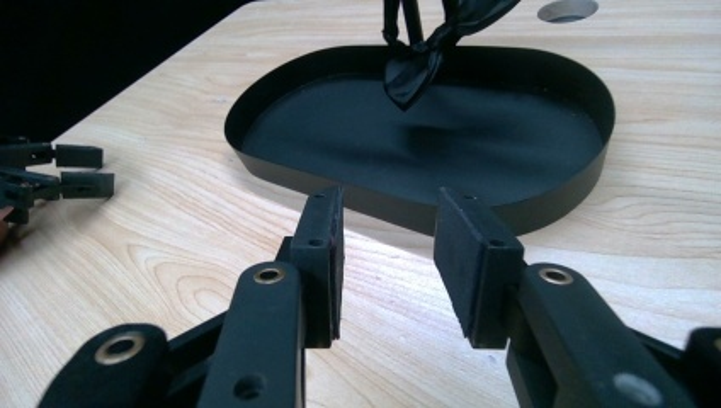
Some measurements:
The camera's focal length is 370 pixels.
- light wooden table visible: YES
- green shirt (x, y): green shirt not visible
